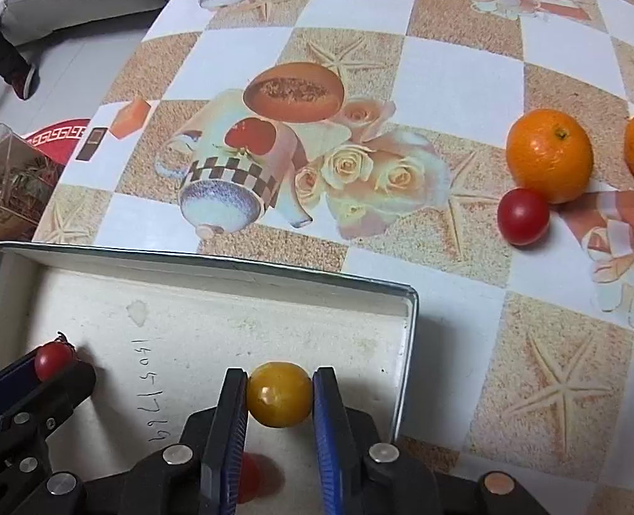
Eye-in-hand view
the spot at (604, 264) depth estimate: 12.9 centimetres
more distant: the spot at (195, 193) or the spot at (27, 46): the spot at (27, 46)
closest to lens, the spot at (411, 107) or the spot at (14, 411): the spot at (14, 411)
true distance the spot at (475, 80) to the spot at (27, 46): 224.5 centimetres
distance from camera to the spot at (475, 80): 16.7 centimetres
